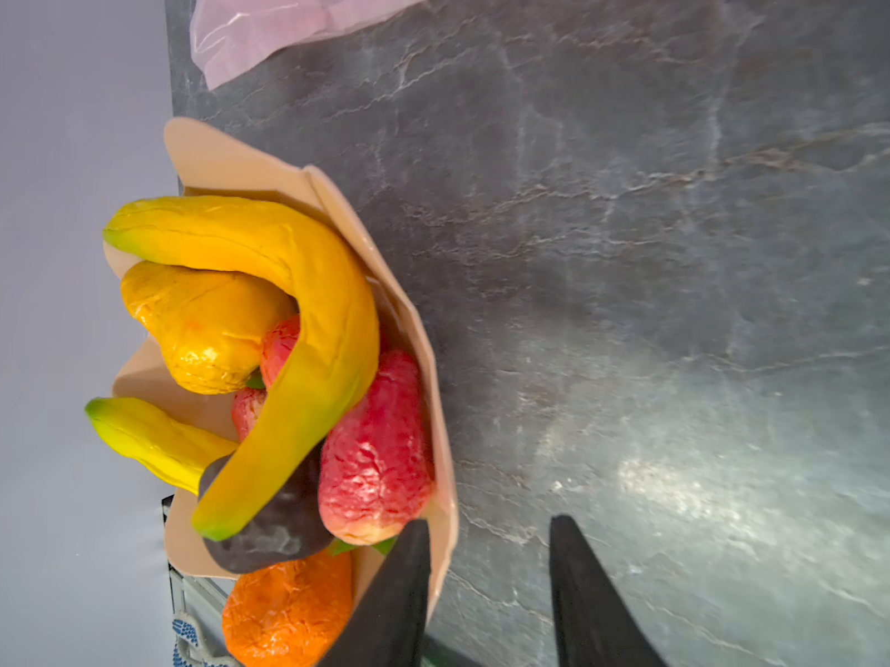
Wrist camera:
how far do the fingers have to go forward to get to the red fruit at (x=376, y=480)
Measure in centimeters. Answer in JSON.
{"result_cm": 2.9}
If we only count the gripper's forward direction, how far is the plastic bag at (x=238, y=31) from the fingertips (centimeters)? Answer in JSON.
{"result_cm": 17.5}
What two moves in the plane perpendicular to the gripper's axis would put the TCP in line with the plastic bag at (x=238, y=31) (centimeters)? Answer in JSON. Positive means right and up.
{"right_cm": -12.3, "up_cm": 12.9}
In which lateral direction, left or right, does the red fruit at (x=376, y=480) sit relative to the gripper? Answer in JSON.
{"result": "left"}
